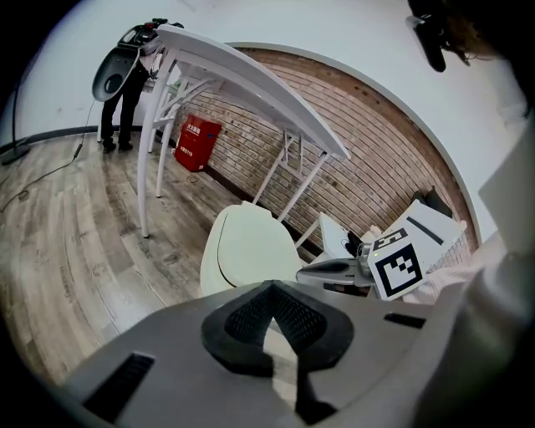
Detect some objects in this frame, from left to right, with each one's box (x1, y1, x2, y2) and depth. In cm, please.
1. red fire extinguisher box: [175, 115, 222, 172], 97.9 cm
2. white folding table: [295, 212, 354, 264], 48.2 cm

